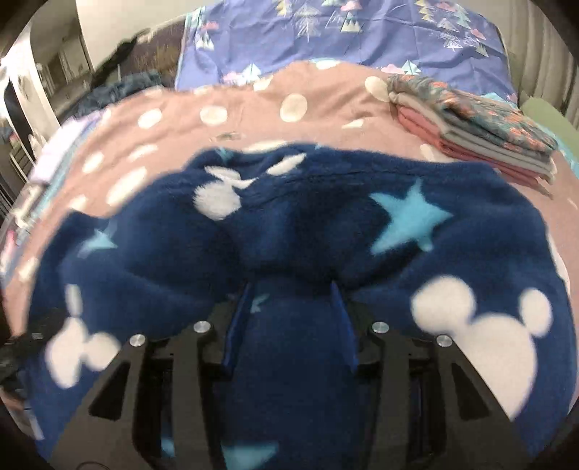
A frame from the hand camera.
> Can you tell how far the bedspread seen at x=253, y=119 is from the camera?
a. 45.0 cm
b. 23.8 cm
a.
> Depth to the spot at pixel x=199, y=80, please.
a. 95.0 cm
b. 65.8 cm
b.
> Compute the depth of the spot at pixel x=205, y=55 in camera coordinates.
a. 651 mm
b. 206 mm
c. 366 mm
a.
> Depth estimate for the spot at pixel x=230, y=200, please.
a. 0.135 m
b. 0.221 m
a.
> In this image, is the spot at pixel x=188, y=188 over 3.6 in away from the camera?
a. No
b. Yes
b.
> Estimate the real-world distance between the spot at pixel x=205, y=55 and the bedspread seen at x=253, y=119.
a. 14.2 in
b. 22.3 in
b.
